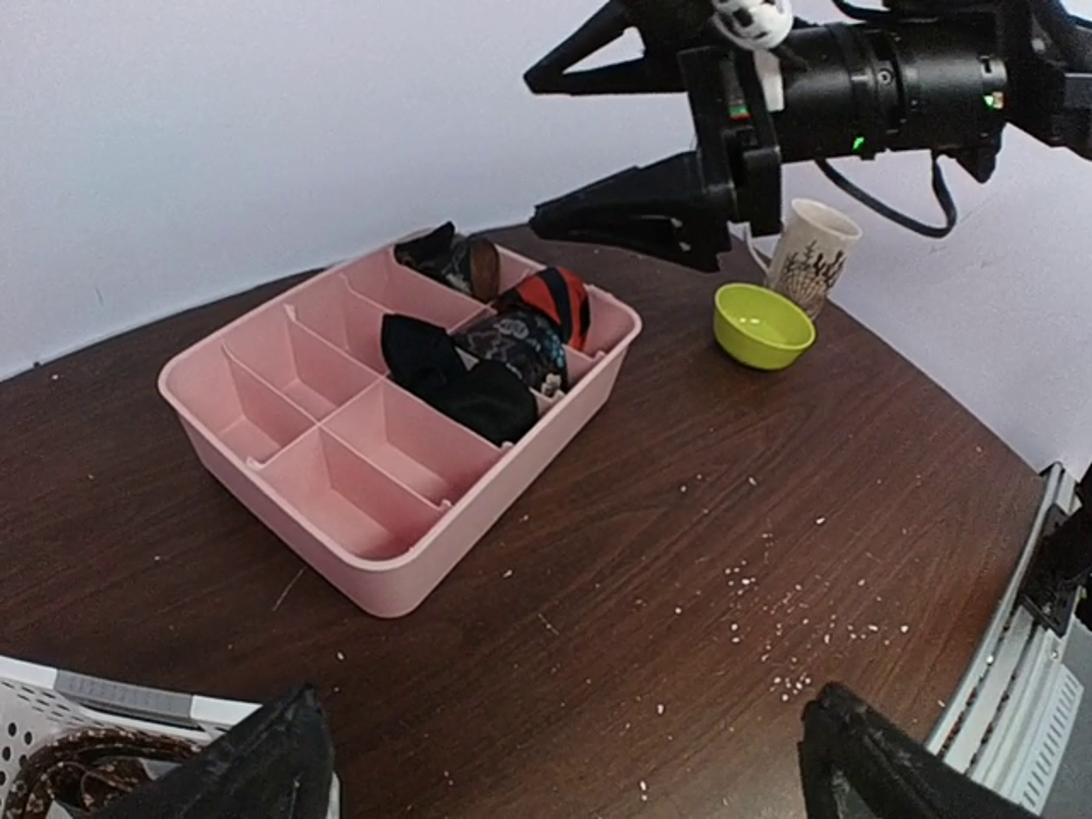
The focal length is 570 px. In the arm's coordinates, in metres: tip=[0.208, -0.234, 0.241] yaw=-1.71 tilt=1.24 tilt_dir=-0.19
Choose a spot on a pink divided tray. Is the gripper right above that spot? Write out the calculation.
Pink divided tray: pixel (381, 490)
Spot straight below the gripper: below the picture
Gap right in the picture ≈ -0.088 m
Gap up in the picture ≈ 0.192 m
Picture right, in the arm's axes = (cos(yaw), sin(yaw)) = (cos(-1.71), sin(-1.71)) = (-0.139, -0.990)
Picture up, in the arm's axes = (-sin(yaw), cos(yaw)) = (0.990, -0.139)
Move = gap right × picture right + gap up × picture up = -0.088 × (-0.139, -0.990) + 0.192 × (0.990, -0.139) = (0.202, 0.060) m
Goal = tip + move = (0.208, -0.234) + (0.202, 0.060) = (0.410, -0.174) m
Length of the move = √(0.202² + 0.060²) = 0.211 m
Lined up (within 0.02 m)? 0.211 ≥ 0.02, so no
